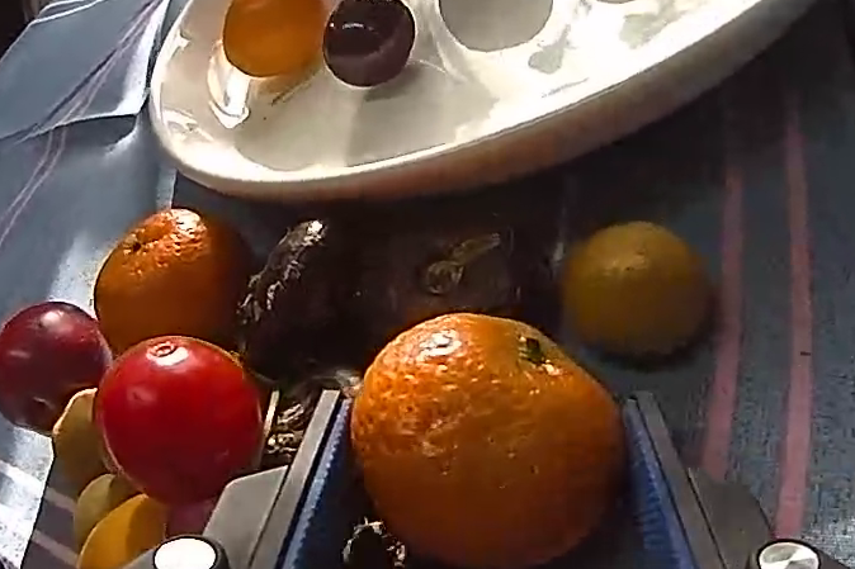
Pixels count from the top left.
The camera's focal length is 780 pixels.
With image x growing to the right, if the target is the orange mandarin @ (486, 442) and the gripper is at the lone yellow fruit @ (636, 292), is the error (target x minus gripper x) negative or positive?
Answer: Negative.
Turn the image a quarter turn anticlockwise: which of the orange mandarin @ (486, 442) or the lone yellow fruit @ (636, 292) is then nearer the right-hand edge?
Answer: The orange mandarin.
Would it be a mistake to describe the orange mandarin @ (486, 442) as being to the left of the lone yellow fruit @ (636, 292) in this photo?
Answer: No.
